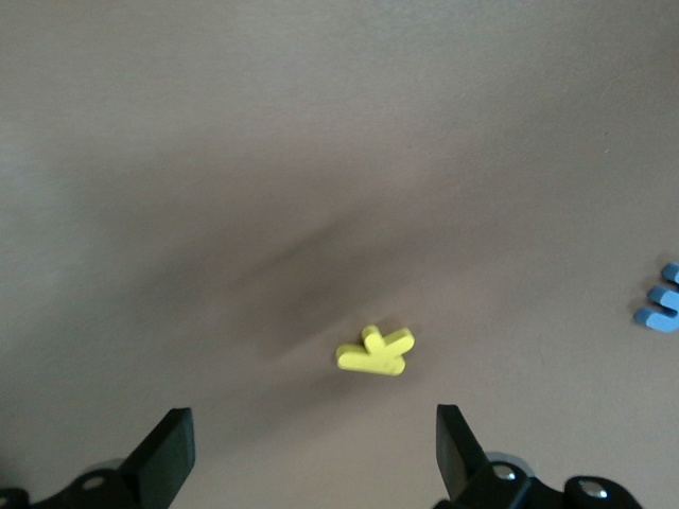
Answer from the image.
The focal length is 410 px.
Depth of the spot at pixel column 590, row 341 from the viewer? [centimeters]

22.5

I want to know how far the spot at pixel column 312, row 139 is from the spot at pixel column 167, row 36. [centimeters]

6.1

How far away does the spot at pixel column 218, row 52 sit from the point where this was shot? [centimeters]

14.6

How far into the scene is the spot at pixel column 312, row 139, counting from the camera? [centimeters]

16.2

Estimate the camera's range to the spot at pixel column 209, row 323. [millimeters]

182

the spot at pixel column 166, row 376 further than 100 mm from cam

Yes

